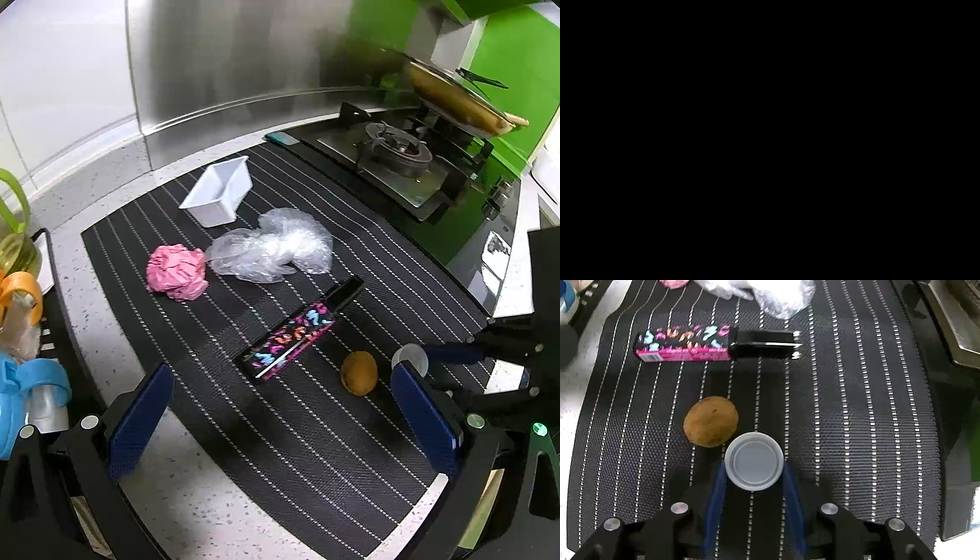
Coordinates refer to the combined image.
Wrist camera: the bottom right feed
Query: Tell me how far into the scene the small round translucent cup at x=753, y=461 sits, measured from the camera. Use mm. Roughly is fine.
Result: 121 millimetres from the camera.
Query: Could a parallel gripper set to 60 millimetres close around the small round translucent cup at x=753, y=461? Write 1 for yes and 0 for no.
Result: 1
